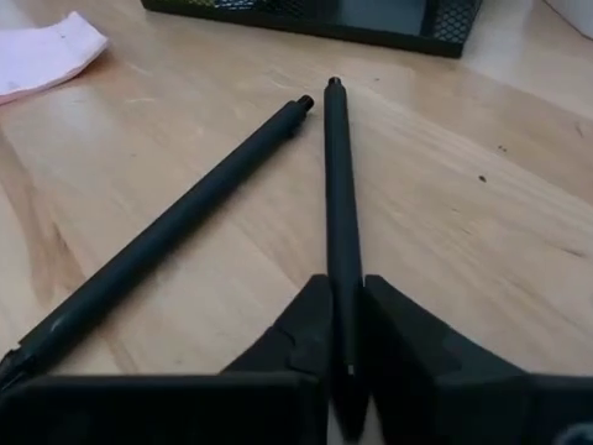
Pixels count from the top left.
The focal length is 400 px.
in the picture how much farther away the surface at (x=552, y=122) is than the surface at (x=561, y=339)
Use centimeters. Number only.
4.9
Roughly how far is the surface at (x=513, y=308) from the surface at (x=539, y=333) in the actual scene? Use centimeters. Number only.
0.7
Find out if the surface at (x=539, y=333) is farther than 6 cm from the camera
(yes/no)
Yes
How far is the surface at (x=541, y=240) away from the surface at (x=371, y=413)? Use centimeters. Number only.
6.0
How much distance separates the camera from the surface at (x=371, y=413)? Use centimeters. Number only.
7.9
